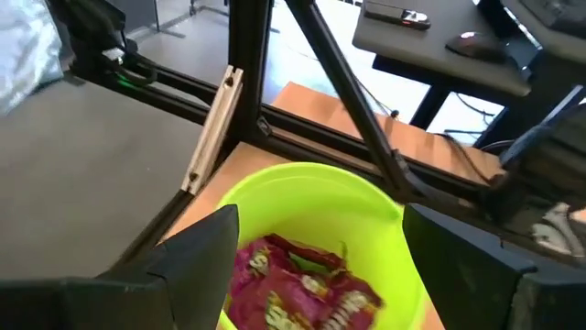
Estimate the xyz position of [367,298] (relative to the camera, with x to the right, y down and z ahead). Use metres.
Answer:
(0.055, 0.106, 0.238)

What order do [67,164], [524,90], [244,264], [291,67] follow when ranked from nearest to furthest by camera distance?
[244,264] < [524,90] < [67,164] < [291,67]

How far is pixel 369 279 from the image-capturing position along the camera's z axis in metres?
0.249

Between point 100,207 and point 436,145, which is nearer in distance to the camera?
point 436,145

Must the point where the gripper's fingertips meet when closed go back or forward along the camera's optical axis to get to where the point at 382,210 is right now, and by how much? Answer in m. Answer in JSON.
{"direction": "forward", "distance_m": 0.127}

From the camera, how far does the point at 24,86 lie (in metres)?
1.570

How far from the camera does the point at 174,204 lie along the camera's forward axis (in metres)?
0.325

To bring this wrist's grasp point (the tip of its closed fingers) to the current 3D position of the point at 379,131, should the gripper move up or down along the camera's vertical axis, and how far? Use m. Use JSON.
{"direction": "up", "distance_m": 0.058}

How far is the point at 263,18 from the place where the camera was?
295 millimetres

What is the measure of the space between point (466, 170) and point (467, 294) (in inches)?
17.52

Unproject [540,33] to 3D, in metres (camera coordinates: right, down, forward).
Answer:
(0.445, -0.244, 0.541)

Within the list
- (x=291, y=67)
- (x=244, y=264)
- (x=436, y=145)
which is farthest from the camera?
(x=291, y=67)

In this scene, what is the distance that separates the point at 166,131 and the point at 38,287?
168.9cm

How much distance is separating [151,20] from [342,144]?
2558 millimetres

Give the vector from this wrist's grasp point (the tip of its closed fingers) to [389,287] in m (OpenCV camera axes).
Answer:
(0.058, 0.073, 0.113)

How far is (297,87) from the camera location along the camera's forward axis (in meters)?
0.538

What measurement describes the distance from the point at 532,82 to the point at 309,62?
1.958 metres

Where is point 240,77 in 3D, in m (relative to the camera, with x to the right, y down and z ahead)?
(-0.067, -0.101, 0.339)

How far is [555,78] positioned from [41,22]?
2.254 metres

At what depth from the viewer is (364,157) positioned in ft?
1.359

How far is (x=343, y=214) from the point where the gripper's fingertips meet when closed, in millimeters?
152

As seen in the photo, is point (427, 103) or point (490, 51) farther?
point (427, 103)

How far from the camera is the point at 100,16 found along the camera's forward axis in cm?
38.0

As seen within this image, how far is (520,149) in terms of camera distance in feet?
1.036

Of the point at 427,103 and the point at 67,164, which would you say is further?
the point at 67,164

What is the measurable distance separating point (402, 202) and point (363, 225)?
15.8 cm

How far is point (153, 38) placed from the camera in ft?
7.404
